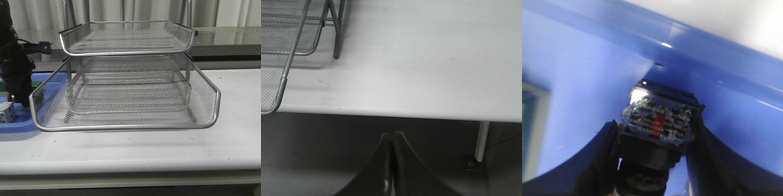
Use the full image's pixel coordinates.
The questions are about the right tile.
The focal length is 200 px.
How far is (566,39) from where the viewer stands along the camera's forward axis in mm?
131

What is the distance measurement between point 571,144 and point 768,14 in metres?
0.152

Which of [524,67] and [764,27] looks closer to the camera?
[764,27]

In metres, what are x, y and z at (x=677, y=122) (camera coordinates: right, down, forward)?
(0.013, 0.017, 0.102)

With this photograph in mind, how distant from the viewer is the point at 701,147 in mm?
94

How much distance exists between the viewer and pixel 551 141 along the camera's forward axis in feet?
0.485

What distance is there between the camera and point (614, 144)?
10.5cm

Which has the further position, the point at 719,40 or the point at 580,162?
the point at 719,40

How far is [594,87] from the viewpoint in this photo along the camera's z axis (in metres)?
0.135

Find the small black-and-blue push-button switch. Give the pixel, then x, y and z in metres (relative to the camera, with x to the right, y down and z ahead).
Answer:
(659, 124), at (0.003, 0.018, 0.102)

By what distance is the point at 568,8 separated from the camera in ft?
0.411

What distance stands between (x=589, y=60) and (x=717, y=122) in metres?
0.093

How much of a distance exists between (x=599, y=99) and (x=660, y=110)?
2.13 inches

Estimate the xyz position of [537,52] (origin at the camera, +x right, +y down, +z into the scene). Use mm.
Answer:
(-77, -24, 135)

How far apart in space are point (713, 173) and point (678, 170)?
0.228ft

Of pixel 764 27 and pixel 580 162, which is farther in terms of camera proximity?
pixel 764 27

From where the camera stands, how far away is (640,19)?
114 millimetres

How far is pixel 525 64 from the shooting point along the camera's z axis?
5.39 inches
